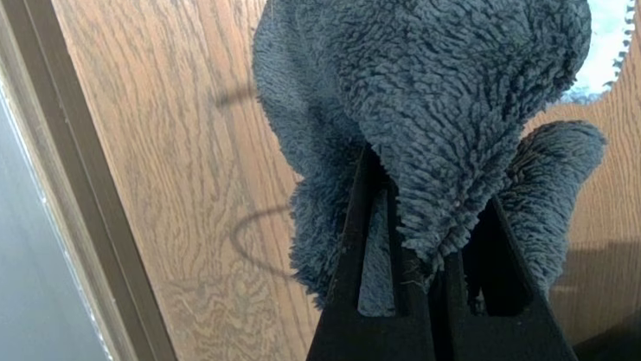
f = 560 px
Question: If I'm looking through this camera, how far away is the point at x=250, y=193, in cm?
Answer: 53.3 centimetres

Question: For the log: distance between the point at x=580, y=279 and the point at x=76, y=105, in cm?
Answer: 48.9 centimetres

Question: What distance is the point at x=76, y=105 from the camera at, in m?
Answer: 0.493 metres

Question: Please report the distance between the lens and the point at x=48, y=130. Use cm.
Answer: 45.5 centimetres

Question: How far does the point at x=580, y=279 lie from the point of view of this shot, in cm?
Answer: 53.6 centimetres

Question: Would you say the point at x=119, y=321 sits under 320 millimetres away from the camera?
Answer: nope

